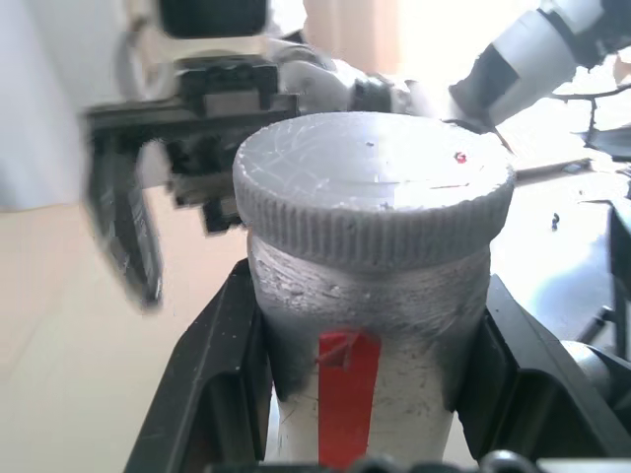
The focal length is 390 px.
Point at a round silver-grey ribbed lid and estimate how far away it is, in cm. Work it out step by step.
Location: (360, 191)
Edge pixels: (236, 191), (512, 191)
Span in the image = 512 - 236 = 276 px
True span ≈ 4.3 cm
Distance = focal length * true span / span in the image = 390 * 4.3 / 276 = 6.1 cm
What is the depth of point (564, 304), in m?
0.38
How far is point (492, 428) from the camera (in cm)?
6.7
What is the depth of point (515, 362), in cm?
6.1
